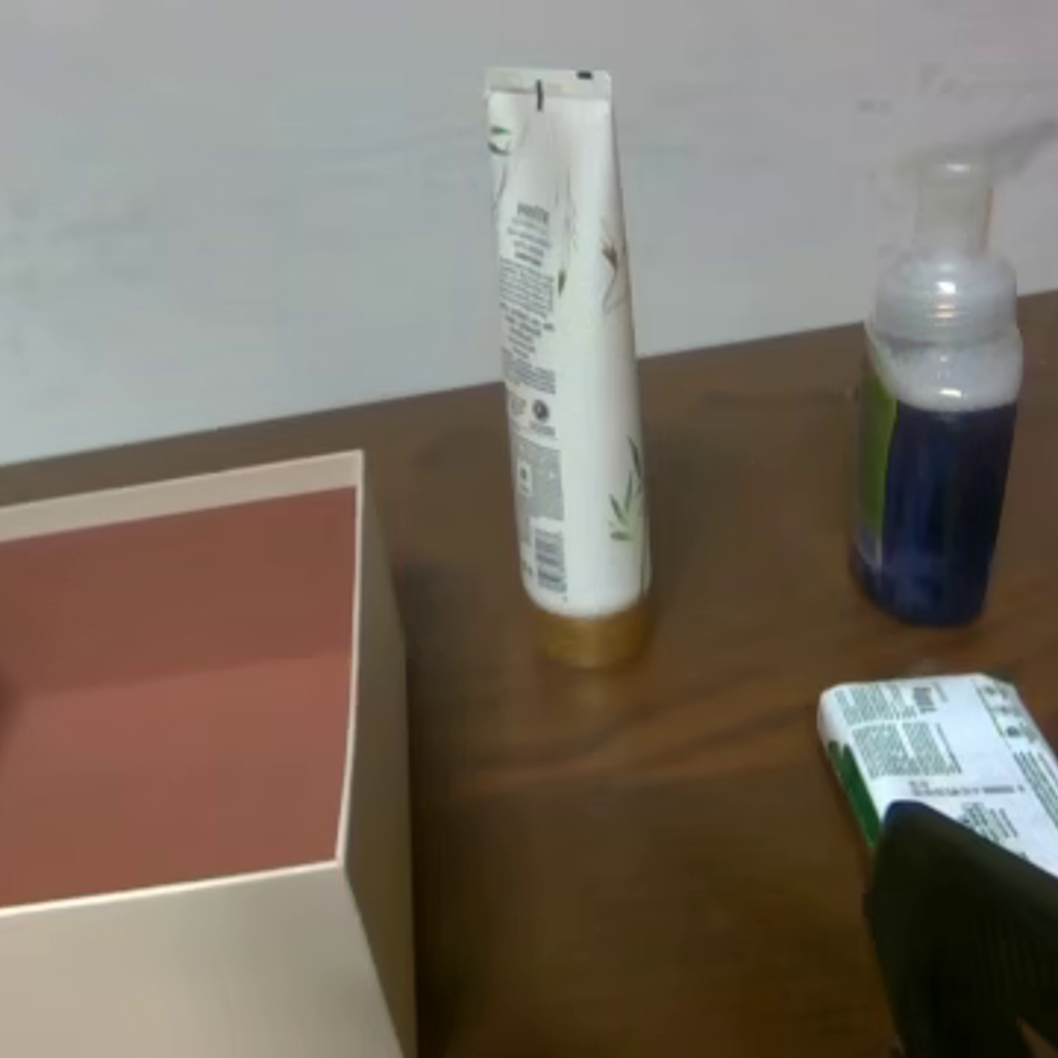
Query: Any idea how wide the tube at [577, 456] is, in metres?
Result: 0.044
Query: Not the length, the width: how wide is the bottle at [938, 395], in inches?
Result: 1.9
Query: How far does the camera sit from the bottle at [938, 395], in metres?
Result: 0.307
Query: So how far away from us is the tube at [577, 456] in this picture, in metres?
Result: 0.318
